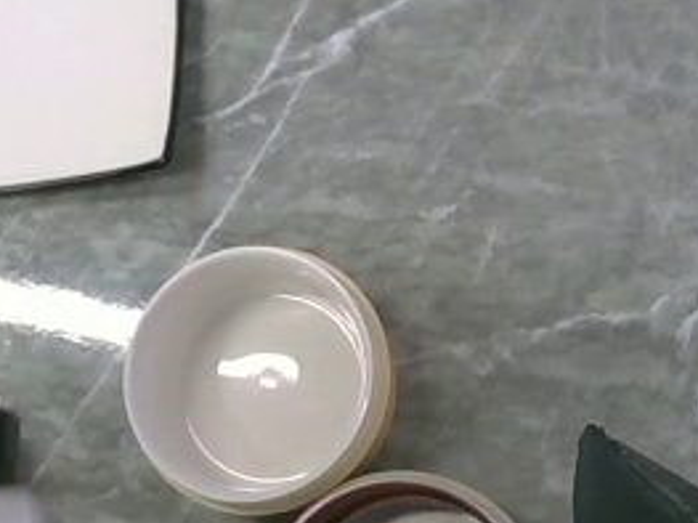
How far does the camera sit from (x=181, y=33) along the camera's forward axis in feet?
1.748

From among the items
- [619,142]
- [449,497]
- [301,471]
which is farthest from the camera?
[619,142]

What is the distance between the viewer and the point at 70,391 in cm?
50.8

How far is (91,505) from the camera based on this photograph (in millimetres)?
491

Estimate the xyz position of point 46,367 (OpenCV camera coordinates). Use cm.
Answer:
(-15.1, 5.3, 51.4)

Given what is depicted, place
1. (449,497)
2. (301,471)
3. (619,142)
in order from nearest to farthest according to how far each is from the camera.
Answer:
(449,497)
(301,471)
(619,142)

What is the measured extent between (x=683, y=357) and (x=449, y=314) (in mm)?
104

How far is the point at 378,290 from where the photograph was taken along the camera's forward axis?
49.3 cm

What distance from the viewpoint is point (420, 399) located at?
476 mm

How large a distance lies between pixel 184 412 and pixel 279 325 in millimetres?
59

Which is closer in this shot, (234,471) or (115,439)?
(234,471)

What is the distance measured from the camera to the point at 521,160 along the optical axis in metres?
0.497

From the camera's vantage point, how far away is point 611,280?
1.557ft

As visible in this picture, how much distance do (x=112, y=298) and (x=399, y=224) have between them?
0.482ft

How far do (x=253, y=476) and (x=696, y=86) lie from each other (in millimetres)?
269

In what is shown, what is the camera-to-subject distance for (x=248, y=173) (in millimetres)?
521

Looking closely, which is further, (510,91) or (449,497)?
(510,91)

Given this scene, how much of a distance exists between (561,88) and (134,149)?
0.207 metres

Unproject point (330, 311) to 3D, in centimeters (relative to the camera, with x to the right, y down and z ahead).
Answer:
(-0.9, 2.3, 47.4)

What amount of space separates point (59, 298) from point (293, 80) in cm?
16.1

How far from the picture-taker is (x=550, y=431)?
462 millimetres

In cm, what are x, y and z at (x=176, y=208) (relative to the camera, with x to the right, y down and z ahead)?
(-8.7, -2.6, 52.3)

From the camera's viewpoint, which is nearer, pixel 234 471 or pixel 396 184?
pixel 234 471
